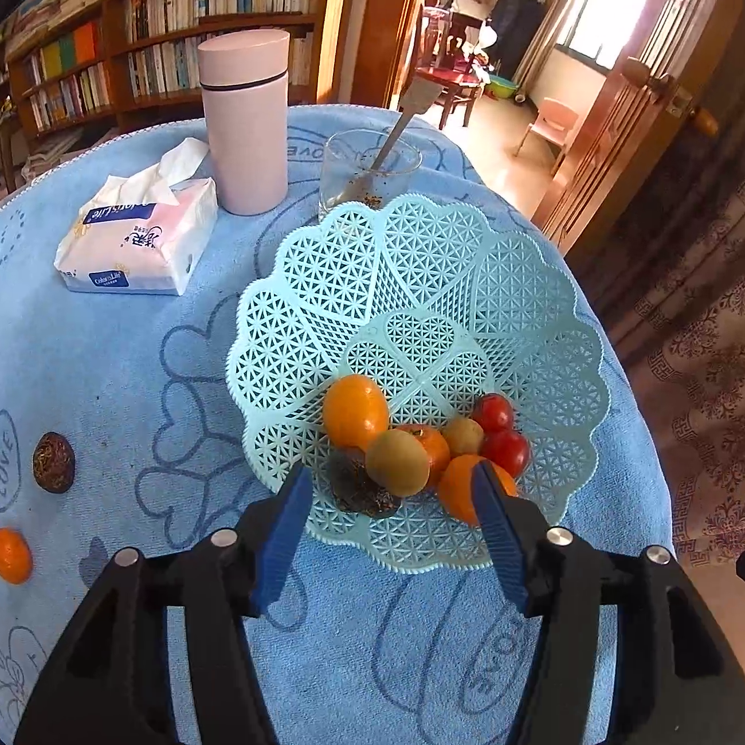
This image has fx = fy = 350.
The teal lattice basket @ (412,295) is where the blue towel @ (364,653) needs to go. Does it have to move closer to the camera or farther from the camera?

farther

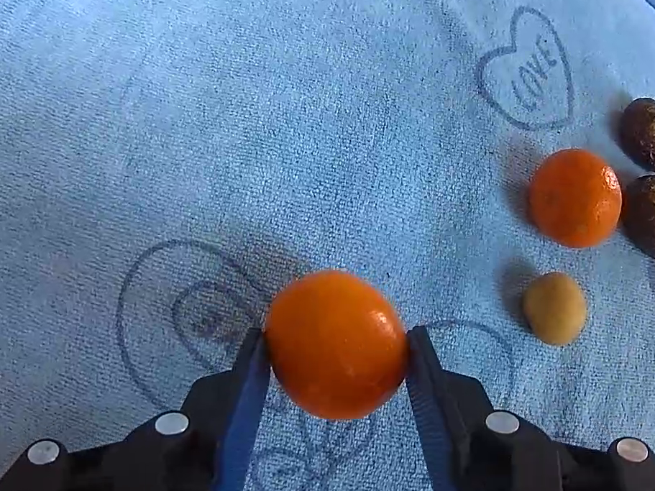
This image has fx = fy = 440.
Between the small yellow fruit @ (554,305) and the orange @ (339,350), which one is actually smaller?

the small yellow fruit

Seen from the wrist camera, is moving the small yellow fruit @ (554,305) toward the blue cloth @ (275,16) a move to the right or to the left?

left

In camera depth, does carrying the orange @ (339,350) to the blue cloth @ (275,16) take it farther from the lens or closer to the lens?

farther

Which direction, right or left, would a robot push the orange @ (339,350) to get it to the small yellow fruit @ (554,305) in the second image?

right

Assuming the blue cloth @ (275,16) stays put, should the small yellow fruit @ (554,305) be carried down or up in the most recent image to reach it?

up

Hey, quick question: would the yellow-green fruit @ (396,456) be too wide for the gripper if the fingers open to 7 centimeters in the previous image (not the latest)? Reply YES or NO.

NO

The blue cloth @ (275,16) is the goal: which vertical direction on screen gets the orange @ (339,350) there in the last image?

up

